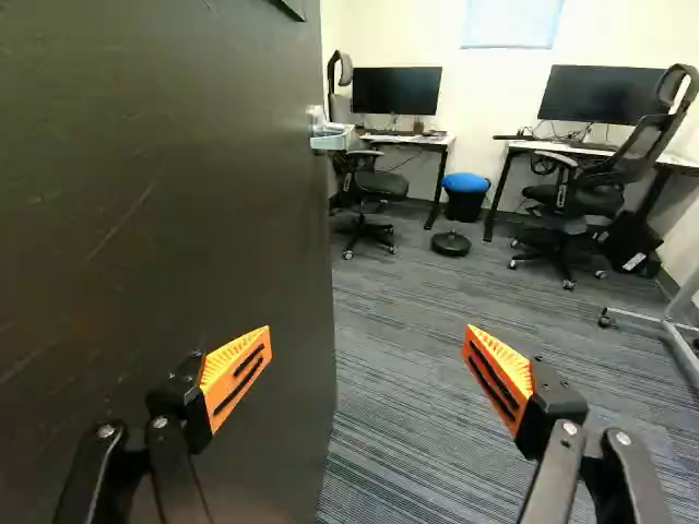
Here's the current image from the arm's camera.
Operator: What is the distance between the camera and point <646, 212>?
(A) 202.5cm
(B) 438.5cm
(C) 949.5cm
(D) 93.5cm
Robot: A
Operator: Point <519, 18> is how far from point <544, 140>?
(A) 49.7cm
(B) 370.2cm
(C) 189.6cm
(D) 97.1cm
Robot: D
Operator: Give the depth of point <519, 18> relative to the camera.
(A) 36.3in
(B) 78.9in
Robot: B
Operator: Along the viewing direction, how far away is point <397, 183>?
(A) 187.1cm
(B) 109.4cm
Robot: A
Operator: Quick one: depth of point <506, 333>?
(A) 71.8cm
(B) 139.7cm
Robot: B
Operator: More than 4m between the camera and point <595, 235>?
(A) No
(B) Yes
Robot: A
